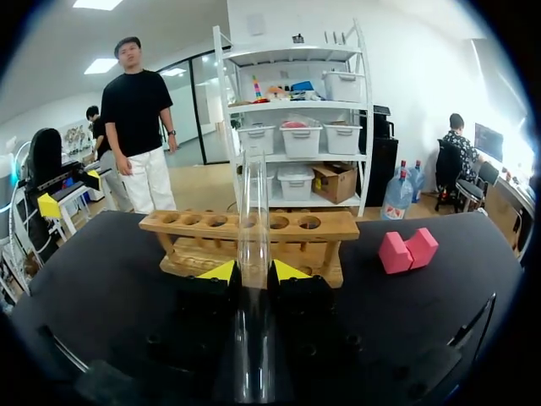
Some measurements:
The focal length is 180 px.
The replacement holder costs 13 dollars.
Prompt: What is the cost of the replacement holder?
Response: 13 dollars

Prompt: Find the distance between the light wooden test tube rack at (325, 227) and the surface at (230, 244). Measure in cm. Reply in plain English.
Response: 14.7 cm or so.

Prompt: depth from camera for the light wooden test tube rack at (325, 227)
Measure in cm. Reply in plain English.
Response: Its depth is about 15.0 cm.

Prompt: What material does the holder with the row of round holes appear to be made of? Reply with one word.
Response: Wood

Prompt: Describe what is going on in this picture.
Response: A gripper with yellow tips holds a clear tube upright over a dark table, in front of a wooden rack with round holes. A pink object sits to the right, and white shelving with storage bins stands behind. A person in a black shirt and white pants stands on the left, while someone else sits at a desk on the right.

Prompt: Checking: how far is the surface at (171, 296) from the surface at (399, 123) (cm)? Reply in plain English.
Response: That's roughly 222.6 cm.

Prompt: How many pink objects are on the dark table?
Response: There is one pink object on the table.

Prompt: How far does the camera sit from the surface at (281, 55) (cm)? Reply in plain English.
Response: Maybe 116.8 cm.

